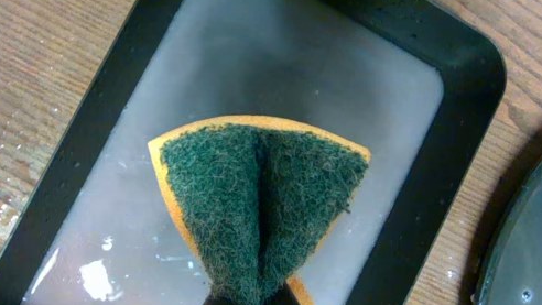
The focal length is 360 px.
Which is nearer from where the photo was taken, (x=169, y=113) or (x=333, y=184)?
(x=333, y=184)

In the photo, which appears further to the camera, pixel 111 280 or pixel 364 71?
pixel 364 71

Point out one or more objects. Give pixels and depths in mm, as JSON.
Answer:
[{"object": "small rectangular black tray", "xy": [447, 131], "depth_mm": 217}]

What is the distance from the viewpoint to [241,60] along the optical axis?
21.1 centimetres

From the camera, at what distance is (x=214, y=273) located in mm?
80

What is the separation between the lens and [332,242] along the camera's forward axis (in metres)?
0.218

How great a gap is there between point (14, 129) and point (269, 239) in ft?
0.578

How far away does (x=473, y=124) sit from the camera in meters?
0.203

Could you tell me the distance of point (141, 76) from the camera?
0.198 meters

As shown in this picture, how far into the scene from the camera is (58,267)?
0.188 metres

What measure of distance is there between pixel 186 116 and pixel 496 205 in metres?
0.209

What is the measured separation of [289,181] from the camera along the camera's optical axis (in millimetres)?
90

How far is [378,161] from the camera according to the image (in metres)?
0.225

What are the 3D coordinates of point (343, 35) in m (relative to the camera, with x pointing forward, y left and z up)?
(0.222, -0.043, 0.071)

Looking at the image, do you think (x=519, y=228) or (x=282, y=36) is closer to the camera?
(x=282, y=36)

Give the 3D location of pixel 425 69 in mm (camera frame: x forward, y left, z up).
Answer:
(231, -97, 52)

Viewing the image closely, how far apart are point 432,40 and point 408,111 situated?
4.3 cm

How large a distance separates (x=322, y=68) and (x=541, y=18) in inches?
6.31
